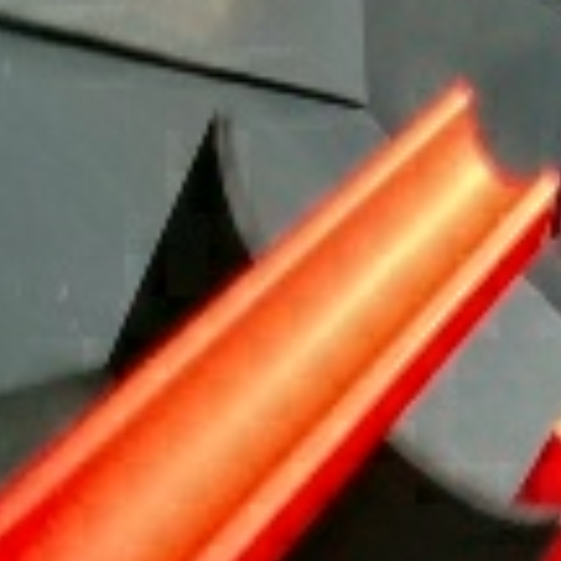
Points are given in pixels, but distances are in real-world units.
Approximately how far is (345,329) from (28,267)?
124mm

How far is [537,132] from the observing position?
1.981ft

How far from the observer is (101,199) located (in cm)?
32.6

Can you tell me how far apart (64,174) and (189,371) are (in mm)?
165

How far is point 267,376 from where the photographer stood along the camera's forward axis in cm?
18.4

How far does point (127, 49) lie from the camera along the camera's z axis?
1.436 feet

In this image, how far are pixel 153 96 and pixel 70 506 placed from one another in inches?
11.15

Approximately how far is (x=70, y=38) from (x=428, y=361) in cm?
28.3

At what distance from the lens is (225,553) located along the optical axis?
15.9cm

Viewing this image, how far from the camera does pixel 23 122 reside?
33.3 centimetres

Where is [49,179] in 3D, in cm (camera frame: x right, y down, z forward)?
(-8.6, -2.9, 31.4)

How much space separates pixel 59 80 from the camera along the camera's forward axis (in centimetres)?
37.5

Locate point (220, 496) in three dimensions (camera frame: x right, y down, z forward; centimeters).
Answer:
(-1.2, 3.3, 17.3)

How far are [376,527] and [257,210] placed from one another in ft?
0.725

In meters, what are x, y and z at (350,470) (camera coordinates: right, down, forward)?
(0.016, 0.031, 0.183)

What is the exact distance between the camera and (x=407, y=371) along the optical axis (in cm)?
18.2

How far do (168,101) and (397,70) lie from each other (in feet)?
0.911

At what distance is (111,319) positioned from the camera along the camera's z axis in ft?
0.911
